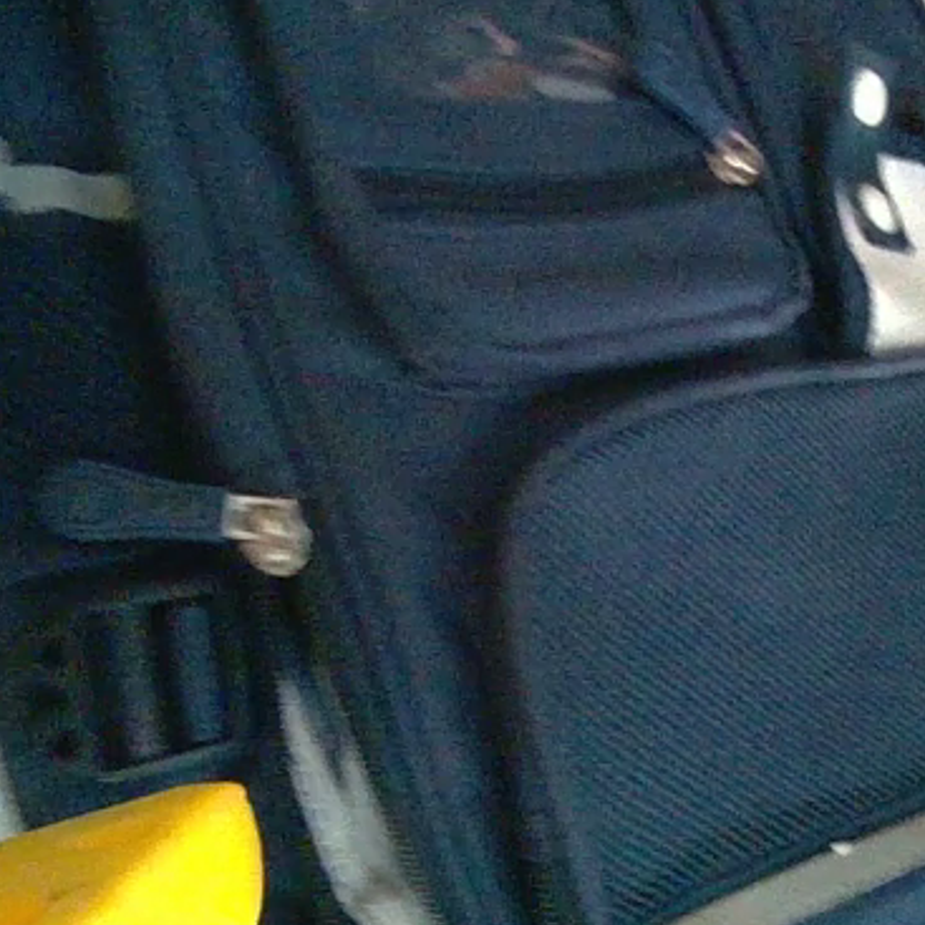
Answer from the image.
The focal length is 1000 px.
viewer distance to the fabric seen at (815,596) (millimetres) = 216
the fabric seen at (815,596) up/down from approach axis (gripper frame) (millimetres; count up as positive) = -47
